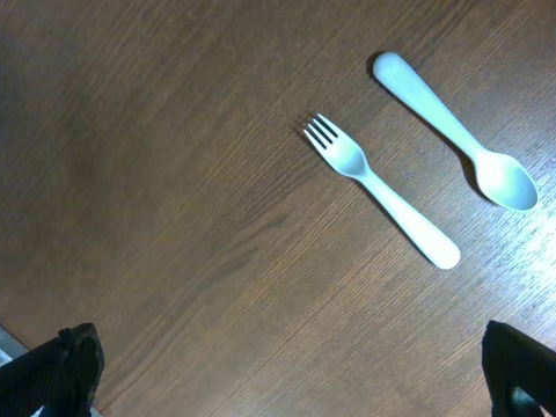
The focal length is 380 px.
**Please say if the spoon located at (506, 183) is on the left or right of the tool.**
Right, as far as I can tell.

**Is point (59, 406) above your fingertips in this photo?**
No.

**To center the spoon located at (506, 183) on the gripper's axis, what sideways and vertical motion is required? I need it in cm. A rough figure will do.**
It's 17 cm to the right and 3 cm down in the gripper's frame.

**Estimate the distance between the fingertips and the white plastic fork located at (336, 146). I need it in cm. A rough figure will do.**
Distance is 22 cm.

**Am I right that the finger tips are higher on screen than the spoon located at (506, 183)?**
No.

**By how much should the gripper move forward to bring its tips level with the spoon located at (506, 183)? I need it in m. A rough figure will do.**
Approximately 0.20 m.

